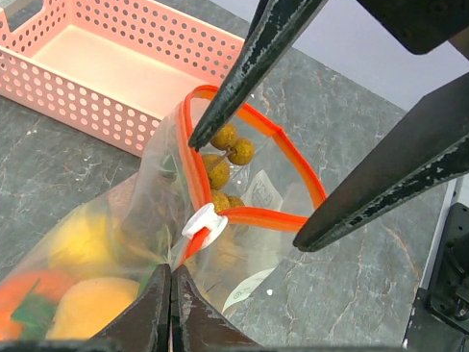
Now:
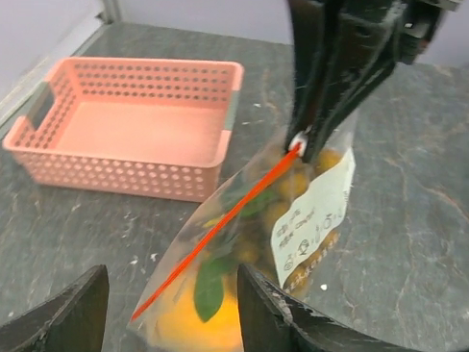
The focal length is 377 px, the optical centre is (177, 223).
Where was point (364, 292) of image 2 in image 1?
[306, 308]
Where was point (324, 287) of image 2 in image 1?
[270, 292]
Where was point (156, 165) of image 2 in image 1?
[137, 113]
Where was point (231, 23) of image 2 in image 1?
[248, 7]
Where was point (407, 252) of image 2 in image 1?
[354, 281]
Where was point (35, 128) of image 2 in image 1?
[10, 29]
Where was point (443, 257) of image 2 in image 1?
[384, 295]
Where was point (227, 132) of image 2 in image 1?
hidden
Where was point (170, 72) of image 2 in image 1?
[176, 26]
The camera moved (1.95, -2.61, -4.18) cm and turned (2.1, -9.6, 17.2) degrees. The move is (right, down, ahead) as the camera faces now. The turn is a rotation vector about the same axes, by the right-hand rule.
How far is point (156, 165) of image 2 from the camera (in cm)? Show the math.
Same point in image 1: (137, 113)
Lens distortion: small
With the camera's turn undone = (137, 113) rotated by (-2.1, 9.6, -17.2) degrees = (171, 136)
Disparity in y = 136 - 165 = -29 px
Pixels from centre = 136 - 223 = -87 px
Depth = (focal length * move down - pixels from centre * move ahead) / disparity = (377 * (-2.61) - (-87) * (-4.18)) / (-29) = (-983.97 - 363.66) / (-29) = -1347.63 / (-29) = 46.5 cm
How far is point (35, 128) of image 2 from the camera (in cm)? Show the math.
Same point in image 1: (10, 29)
Lens distortion: small
With the camera's turn undone = (10, 29) rotated by (-2.1, 9.6, -17.2) degrees = (39, 102)
Disparity in y = 102 - 128 = -26 px
Pixels from centre = 102 - 223 = -121 px
Depth = (focal length * move down - pixels from centre * move ahead) / disparity = (377 * (-2.61) - (-121) * (-4.18)) / (-26) = (-983.97 - 505.78) / (-26) = -1489.75 / (-26) = 57.3 cm
